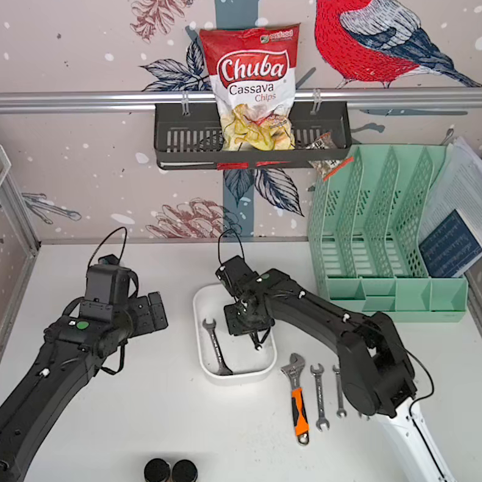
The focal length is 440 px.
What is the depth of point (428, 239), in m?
1.111
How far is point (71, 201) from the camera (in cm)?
119.5
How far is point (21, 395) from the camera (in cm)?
49.5
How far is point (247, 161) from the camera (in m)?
0.929
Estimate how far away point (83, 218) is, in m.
1.241
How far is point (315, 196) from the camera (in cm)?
118.9
